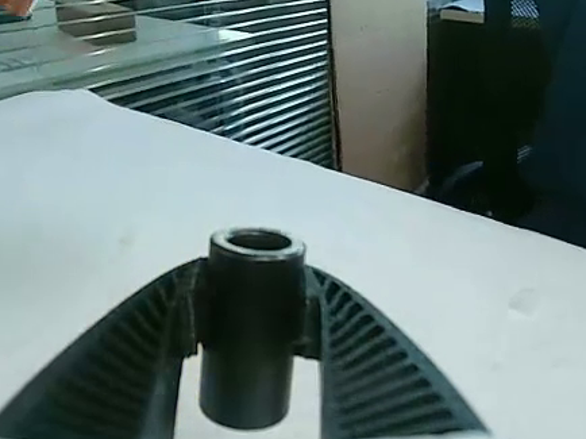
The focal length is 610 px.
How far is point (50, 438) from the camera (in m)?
0.081
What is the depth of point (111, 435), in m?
0.083
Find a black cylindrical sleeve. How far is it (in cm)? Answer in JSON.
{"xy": [251, 326], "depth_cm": 12.4}
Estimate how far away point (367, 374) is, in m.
0.096
